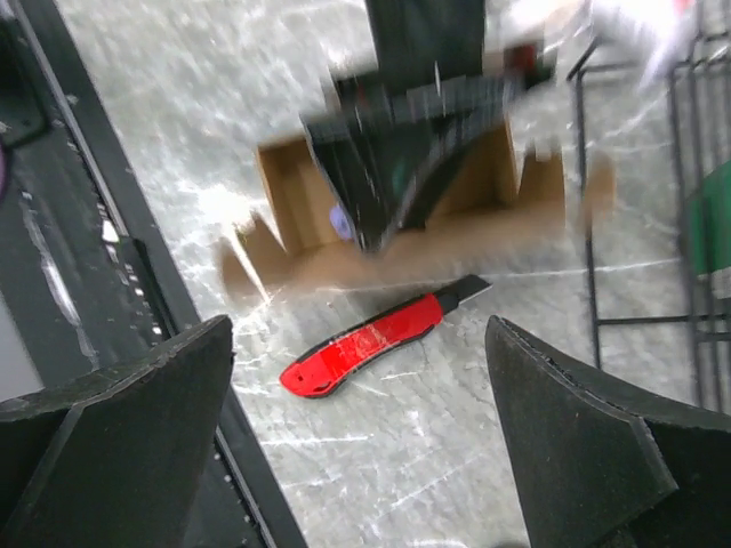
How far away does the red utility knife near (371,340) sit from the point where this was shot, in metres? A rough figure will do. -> 0.36
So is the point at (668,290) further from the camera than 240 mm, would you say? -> Yes.
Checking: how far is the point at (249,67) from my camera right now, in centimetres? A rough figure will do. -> 40
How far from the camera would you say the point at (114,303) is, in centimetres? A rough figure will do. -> 40
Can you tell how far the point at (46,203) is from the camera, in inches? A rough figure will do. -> 16
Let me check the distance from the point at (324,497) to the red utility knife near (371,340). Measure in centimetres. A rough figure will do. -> 14
